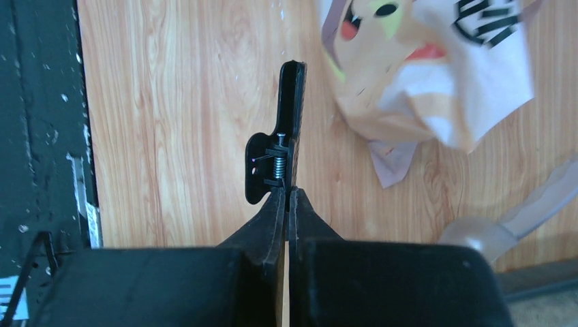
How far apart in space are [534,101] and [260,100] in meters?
0.28

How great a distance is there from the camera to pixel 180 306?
3.0 cm

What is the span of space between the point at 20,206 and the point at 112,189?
10.1 centimetres

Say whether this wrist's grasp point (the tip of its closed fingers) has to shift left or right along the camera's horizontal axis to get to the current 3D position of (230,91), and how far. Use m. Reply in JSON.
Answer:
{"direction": "left", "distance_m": 0.053}

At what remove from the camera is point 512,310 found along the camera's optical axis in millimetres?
243

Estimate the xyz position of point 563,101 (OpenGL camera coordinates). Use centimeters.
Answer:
(28.4, 6.2, -29.7)

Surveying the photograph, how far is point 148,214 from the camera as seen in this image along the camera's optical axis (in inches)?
12.52

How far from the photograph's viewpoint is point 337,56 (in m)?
0.22

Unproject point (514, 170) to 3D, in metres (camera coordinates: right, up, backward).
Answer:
(0.240, -0.009, -0.304)

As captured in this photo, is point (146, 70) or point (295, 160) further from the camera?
point (146, 70)

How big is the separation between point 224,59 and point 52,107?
191 millimetres

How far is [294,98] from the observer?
0.14 metres

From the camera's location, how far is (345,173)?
309 mm

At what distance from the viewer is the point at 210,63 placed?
303mm

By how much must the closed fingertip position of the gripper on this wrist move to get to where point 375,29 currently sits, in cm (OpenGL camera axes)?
(6.4, 10.4, -4.0)

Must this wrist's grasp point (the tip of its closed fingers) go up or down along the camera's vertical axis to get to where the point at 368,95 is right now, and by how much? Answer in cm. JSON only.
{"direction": "up", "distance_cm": 6.4}

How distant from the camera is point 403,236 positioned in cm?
31.3

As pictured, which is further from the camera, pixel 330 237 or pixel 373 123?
pixel 373 123

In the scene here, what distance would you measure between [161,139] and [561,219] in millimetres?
432

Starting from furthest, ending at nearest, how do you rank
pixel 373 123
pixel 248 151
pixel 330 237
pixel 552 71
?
pixel 552 71
pixel 373 123
pixel 248 151
pixel 330 237

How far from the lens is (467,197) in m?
0.31

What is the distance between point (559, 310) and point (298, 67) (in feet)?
0.94

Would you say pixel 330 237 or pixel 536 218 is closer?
pixel 330 237

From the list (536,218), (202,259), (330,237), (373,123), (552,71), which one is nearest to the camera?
(202,259)

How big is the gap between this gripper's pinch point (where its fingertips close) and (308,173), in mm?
163

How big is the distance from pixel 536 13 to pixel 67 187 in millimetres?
520

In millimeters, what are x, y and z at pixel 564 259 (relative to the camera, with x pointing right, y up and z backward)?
(296, -104, -309)
